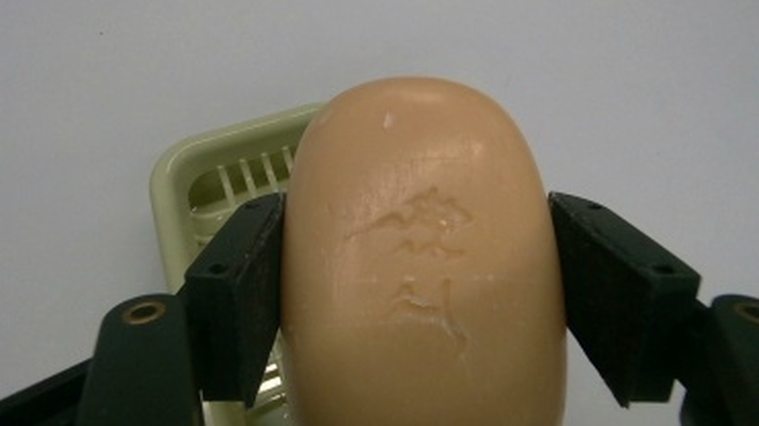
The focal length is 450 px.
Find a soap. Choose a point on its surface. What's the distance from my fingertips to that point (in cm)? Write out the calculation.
Where the fingertips would meet: at (408, 228), depth ≈ 11.4 cm
Soap: at (422, 324), depth ≈ 7.3 cm
Forward = object depth − fingertip depth = 7.3 − 11.4 = -4.1 cm
Right of the fingertips ≈ -0.1 cm
Down from the fingertips ≈ 1.3 cm
Straight-line distance = √(forward² + right² + down²) = √((-4.1)² + (-0.1)² + 1.3²) = 4.3 cm
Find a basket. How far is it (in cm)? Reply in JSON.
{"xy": [228, 164], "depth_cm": 17.5}
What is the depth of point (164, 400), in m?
0.05
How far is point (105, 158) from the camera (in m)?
0.20
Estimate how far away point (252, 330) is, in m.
0.07
